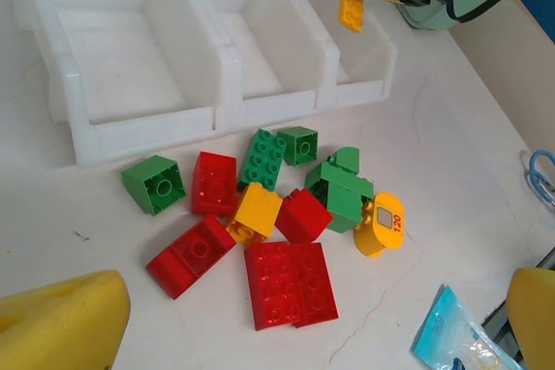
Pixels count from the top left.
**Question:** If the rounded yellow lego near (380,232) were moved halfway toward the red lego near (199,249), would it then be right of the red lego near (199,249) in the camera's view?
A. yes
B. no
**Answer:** A

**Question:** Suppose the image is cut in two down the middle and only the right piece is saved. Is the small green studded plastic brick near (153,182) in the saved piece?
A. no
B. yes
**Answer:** A

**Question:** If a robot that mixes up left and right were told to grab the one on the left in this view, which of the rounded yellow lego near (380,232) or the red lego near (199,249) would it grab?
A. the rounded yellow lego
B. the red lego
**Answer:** A

